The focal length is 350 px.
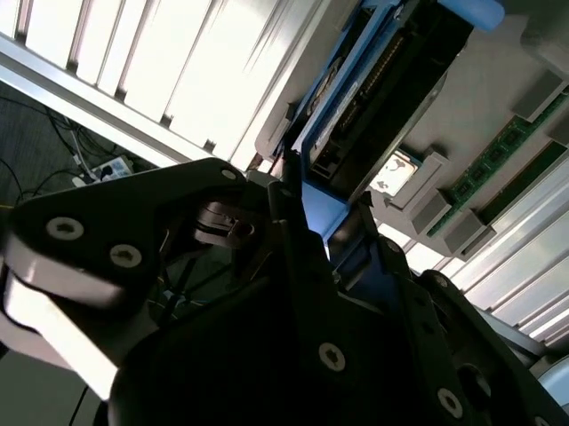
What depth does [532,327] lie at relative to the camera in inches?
14.20

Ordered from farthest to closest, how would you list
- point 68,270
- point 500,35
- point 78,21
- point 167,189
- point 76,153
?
point 76,153, point 78,21, point 500,35, point 167,189, point 68,270

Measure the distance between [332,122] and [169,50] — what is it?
0.182m

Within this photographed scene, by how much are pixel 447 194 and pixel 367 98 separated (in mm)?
191

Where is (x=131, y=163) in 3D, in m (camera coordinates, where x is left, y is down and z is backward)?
(0.524, -0.165, -1.208)

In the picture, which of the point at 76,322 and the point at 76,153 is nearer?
the point at 76,322

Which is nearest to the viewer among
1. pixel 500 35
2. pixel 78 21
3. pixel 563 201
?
pixel 500 35

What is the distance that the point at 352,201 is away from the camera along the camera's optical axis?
0.135m

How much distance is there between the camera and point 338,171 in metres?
0.132

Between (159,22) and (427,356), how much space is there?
0.267 m

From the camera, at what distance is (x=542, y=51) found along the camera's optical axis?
11.4cm

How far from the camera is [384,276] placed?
10.5 centimetres

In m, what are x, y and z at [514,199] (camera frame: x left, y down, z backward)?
(-0.177, -0.009, -0.267)

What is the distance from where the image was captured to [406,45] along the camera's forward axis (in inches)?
4.52

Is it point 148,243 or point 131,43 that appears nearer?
point 148,243

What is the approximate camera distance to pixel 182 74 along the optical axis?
0.264m

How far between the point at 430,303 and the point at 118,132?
27.7 centimetres

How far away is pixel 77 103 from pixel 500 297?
42.3 centimetres

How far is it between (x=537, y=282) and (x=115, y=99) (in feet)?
1.351

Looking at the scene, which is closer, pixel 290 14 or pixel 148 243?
pixel 148 243

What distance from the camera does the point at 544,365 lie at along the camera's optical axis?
0.361m

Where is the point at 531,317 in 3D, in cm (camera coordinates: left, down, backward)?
(-25.3, 10.8, -35.5)

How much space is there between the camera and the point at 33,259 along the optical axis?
0.061 metres
